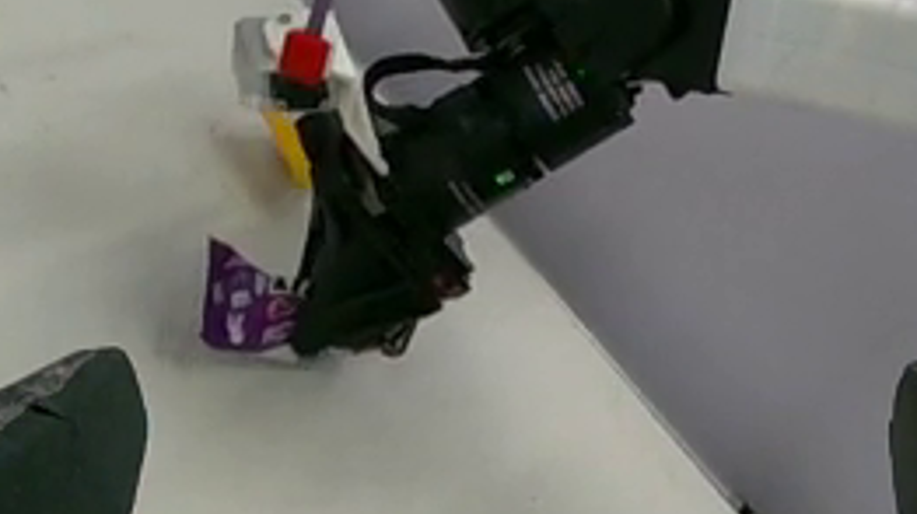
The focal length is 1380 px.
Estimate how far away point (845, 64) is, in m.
0.533
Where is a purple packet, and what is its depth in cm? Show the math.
Position in the image: (246, 302)
Edges: (208, 293), (295, 303)
Size in the image = √((295 − 208)² + (303 − 293)²) = 88 px
Physical size ≈ 4.2 cm
Distance = focal length × physical size / size in the image = 1380 × 4.2 / 88 = 65.9 cm
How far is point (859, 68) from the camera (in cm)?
53.2
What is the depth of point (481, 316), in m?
0.842
